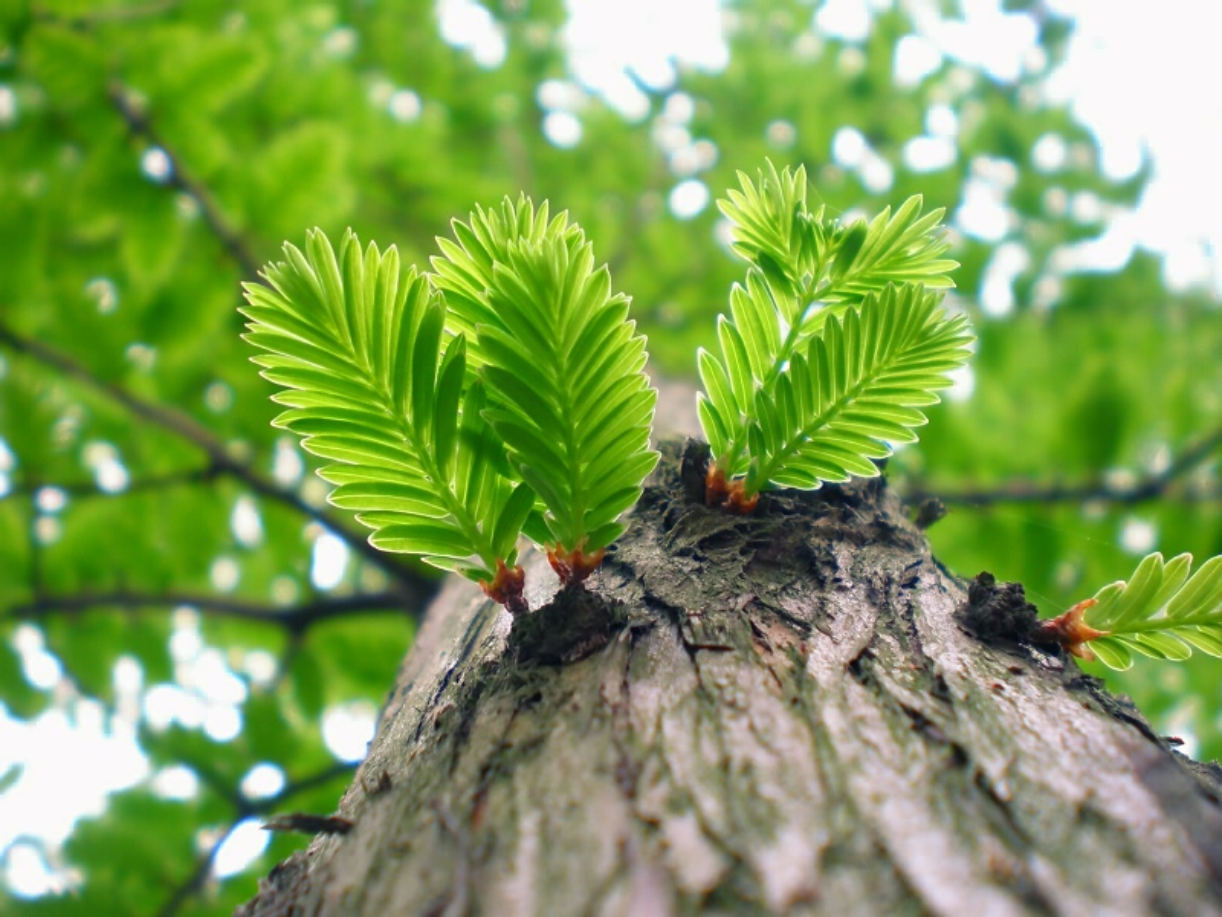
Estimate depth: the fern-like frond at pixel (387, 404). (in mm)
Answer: 130 mm.
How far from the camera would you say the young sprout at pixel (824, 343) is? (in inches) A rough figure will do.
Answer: 5 in.
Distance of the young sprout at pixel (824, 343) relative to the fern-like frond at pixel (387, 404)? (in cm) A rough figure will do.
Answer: 6 cm.
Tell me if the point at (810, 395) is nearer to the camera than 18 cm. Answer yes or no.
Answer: Yes.
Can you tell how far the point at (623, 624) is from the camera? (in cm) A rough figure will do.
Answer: 13 cm.
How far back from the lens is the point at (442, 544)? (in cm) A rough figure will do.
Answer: 13 cm.
